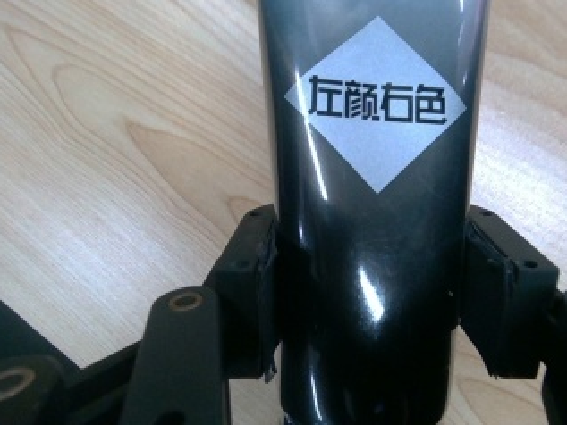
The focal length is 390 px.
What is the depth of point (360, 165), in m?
0.07
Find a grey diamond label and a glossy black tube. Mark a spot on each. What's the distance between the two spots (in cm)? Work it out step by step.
Grey diamond label: at (372, 97), depth ≈ 7.1 cm
Glossy black tube: at (372, 59), depth ≈ 7.1 cm
Difference in the image plane ≈ 0.7 cm
Depth difference = 7.1 - 7.1 = 0.0 cm
Total distance = √(difference in the image plane² + depth difference²) = √(0.7² + 0.0²) = 0.7 cm
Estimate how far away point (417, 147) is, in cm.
7.3
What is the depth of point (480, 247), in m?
0.08
